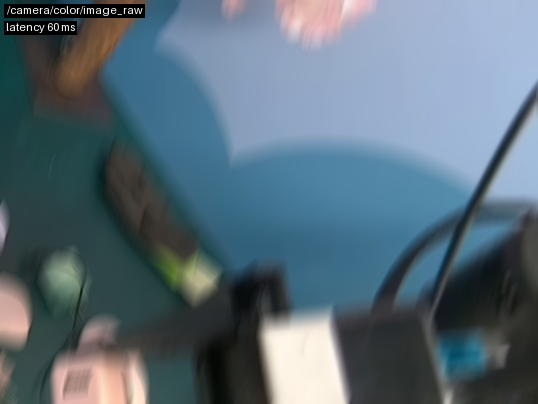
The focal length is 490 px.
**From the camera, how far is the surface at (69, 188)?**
In this image, the depth of the surface at (69, 188) is roughly 22.7 inches.

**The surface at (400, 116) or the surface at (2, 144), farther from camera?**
Of the surface at (400, 116) and the surface at (2, 144), the one sitting further away is the surface at (400, 116).

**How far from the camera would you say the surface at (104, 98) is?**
Measured from the camera, the surface at (104, 98) is 28.5 inches away.

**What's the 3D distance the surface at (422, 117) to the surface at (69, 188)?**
In the real scene, the surface at (422, 117) and the surface at (69, 188) are separated by 17.7 inches, point to point.

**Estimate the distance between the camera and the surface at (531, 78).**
The distance from the camera to the surface at (531, 78) is 27.7 inches.

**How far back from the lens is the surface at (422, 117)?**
From the viewpoint of this photo, the surface at (422, 117) is 28.9 inches away.

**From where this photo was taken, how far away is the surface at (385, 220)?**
The surface at (385, 220) has a depth from the camera of 30.5 inches.

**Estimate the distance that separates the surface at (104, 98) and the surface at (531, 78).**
The real-world distance between the surface at (104, 98) and the surface at (531, 78) is approximately 20.1 inches.

